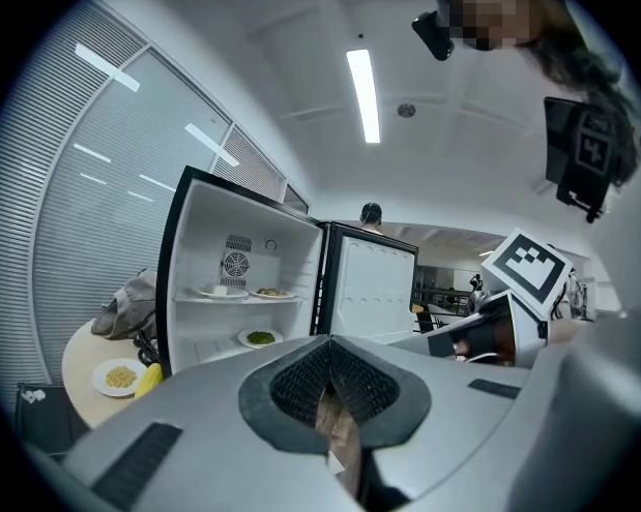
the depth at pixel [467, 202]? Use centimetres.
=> 198.0 centimetres.
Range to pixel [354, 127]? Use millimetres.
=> 2085 millimetres.
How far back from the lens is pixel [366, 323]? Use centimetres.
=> 49.6 centimetres.
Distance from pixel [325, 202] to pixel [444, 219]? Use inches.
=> 85.9 inches.
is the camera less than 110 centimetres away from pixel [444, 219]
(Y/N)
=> N.
